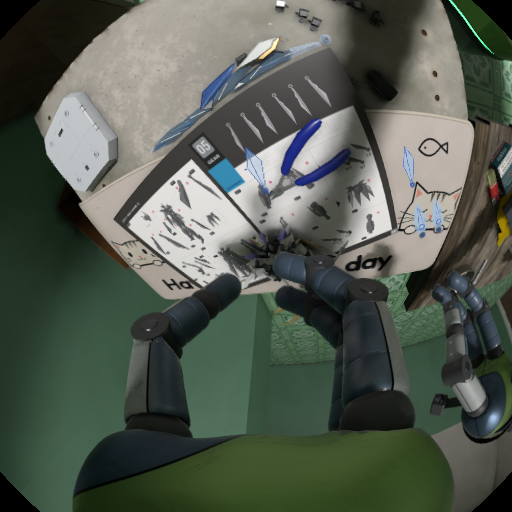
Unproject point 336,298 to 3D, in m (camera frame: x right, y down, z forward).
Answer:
(0.034, 0.018, 0.079)

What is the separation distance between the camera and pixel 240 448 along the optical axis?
0.024m

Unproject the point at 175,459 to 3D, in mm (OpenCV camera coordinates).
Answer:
(-14, 36, 21)

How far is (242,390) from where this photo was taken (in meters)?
0.627

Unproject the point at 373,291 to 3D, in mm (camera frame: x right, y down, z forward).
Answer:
(45, 14, 67)

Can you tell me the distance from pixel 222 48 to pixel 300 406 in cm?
241.9

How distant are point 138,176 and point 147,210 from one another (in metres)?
0.056

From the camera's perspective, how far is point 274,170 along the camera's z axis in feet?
0.704

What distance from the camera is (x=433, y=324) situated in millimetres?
1273

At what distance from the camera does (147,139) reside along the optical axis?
191mm

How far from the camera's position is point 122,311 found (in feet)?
1.901

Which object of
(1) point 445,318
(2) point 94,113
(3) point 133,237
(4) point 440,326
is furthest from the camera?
(4) point 440,326

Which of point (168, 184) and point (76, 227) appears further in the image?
point (76, 227)

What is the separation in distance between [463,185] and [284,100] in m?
0.295

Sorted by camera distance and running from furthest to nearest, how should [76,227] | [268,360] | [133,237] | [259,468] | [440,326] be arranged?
[440,326] > [268,360] > [76,227] > [133,237] > [259,468]

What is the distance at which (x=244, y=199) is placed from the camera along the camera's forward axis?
0.809 feet

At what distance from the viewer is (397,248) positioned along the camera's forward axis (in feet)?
0.944

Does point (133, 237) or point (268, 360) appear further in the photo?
point (268, 360)

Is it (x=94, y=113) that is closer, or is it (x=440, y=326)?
(x=94, y=113)

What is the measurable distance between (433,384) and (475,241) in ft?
7.458

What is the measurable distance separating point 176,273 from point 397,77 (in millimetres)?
464

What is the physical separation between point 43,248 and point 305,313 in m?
0.634

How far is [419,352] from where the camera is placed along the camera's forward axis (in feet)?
5.154
